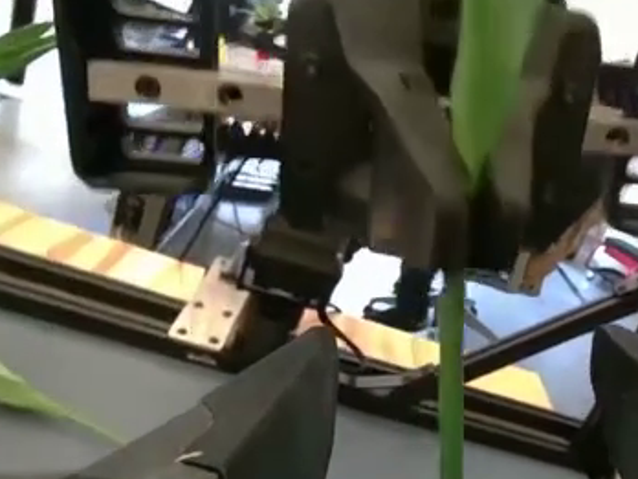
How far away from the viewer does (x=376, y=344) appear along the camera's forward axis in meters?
0.699

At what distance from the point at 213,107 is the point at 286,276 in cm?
38.1

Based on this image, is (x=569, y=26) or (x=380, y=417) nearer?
(x=569, y=26)

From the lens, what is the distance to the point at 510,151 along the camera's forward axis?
10.0 centimetres

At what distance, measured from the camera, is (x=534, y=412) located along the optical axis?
2.067 feet

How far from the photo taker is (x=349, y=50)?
133 mm

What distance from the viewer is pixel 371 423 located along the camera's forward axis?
0.563m

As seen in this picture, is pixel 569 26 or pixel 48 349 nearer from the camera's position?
pixel 569 26

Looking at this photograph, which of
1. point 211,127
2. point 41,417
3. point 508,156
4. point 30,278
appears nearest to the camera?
point 508,156

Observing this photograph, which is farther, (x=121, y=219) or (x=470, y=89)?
(x=121, y=219)

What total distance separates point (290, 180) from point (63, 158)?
321.2 centimetres

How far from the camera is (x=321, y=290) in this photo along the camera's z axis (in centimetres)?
53.7

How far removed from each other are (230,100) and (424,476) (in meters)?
0.449

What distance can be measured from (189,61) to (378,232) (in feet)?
0.216

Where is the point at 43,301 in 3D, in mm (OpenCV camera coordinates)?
(-239, 55, 564)

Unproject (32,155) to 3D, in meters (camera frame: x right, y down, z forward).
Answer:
(-1.328, -0.395, 3.028)

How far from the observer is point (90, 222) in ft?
8.574

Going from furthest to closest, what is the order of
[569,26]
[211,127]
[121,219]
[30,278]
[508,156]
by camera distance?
[121,219] → [30,278] → [211,127] → [569,26] → [508,156]

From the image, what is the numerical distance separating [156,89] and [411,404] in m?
0.482

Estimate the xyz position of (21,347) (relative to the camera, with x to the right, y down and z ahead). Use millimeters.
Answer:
(-239, 89, 522)

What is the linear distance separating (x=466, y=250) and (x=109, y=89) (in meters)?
0.098

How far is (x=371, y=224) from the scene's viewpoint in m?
0.136

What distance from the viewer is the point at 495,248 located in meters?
0.100
